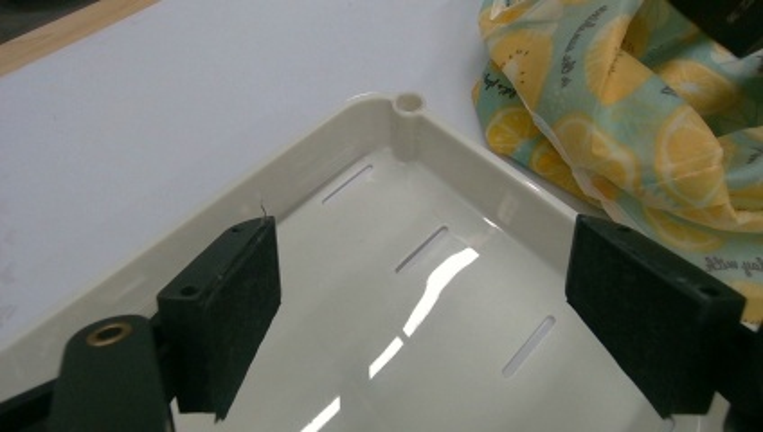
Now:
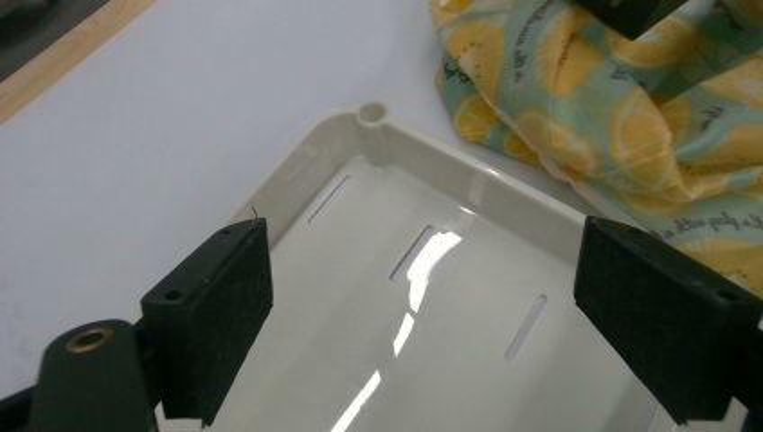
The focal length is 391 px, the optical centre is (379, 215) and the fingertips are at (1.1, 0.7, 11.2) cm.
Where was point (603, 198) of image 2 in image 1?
[631, 220]
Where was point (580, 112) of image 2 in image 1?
[624, 123]
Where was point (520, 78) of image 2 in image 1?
[567, 83]
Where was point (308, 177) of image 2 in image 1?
[330, 158]
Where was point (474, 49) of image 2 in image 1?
[520, 56]
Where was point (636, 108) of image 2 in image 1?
[685, 123]
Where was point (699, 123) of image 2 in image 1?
[745, 156]
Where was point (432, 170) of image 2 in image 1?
[458, 171]
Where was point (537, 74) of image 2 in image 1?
[586, 79]
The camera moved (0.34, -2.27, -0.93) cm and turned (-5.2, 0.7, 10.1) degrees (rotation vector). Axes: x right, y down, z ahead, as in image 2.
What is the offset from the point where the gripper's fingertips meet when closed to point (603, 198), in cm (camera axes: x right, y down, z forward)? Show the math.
In image 1: (631, 220)
Lens distortion: small
With the camera's turn undone = (631, 220) rotated by (5.2, -0.7, -10.1) degrees = (620, 141)
Disparity in y = 141 - 198 = -57 px
Pixels from centre = 141 - 215 = -74 px
Depth = (focal length * move down - pixels from centre * move ahead) / disparity = (391 * (-2.27) - (-74) * (-0.93)) / (-57) = (-887.57 - 68.82) / (-57) = -956.39 / (-57) = 16.8 cm
Right of the camera = (x - centre x) * depth / focal length = (603 - 379) * 16.8 / 391 = 9.6 cm
Down from the camera = (y - centre y) * depth / focal length = (198 - 215) * 16.8 / 391 = -0.7 cm
Offset = (right, down, depth) - fingertips = (9.6, -0.7, 16.8) - (1.1, 0.7, 11.2) = (8.5, -1.4, 5.6) cm
Between the fingers? no
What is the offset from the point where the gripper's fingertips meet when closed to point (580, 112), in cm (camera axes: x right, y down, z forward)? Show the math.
In image 1: (624, 123)
Lens distortion: small
With the camera's turn undone = (624, 123) rotated by (5.2, -0.7, -10.1) degrees = (601, 43)
Disparity in y = 43 - 112 = -69 px
Pixels from centre = 43 - 215 = -172 px
Depth = (focal length * move down - pixels from centre * move ahead) / disparity = (391 * (-2.27) - (-172) * (-0.93)) / (-69) = (-887.57 - 159.96) / (-69) = -1047.53 / (-69) = 15.2 cm
Right of the camera = (x - centre x) * depth / focal length = (580 - 379) * 15.2 / 391 = 7.8 cm
Down from the camera = (y - centre y) * depth / focal length = (112 - 215) * 15.2 / 391 = -4.0 cm
Offset = (right, down, depth) - fingertips = (7.8, -4.0, 15.2) - (1.1, 0.7, 11.2) = (6.7, -4.7, 4.0) cm
Between the fingers? no
